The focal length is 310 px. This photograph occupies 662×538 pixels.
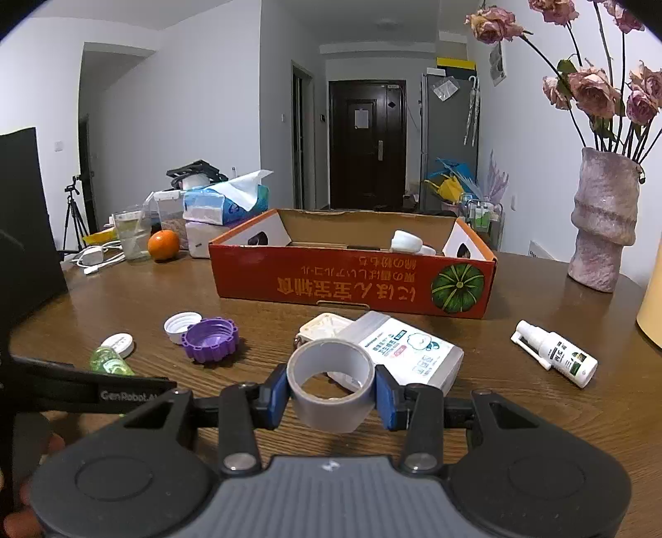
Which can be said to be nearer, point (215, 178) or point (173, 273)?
point (173, 273)

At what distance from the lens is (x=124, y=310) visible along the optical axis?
1.123ft

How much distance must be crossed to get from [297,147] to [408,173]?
176.5 centimetres

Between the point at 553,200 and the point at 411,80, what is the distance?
3.736 metres

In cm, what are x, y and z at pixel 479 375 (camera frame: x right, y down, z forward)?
(12.5, 6.5, 23.5)

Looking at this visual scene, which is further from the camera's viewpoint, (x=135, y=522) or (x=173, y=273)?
(x=173, y=273)

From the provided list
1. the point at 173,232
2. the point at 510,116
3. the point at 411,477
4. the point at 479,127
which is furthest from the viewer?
the point at 479,127

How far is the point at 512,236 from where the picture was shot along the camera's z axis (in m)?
1.541

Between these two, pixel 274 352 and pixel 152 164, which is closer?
pixel 274 352

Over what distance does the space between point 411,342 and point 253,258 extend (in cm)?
20.2

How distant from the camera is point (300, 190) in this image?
11.980ft

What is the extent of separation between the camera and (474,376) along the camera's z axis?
23.3 centimetres

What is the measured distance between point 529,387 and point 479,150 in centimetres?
279.9

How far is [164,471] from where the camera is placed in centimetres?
4.7

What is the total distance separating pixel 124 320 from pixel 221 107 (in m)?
2.827

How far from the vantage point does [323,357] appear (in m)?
0.145

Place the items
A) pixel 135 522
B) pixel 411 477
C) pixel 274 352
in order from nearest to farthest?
pixel 135 522 → pixel 411 477 → pixel 274 352

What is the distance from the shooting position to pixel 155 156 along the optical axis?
269.0 centimetres

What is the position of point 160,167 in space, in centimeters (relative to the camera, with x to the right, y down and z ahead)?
(-185.2, -141.4, 273.4)

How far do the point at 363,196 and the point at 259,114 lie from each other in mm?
2477

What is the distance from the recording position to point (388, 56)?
3411 millimetres

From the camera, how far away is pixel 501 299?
0.360m

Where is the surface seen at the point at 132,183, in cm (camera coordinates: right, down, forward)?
(-236.5, -136.5, 290.0)
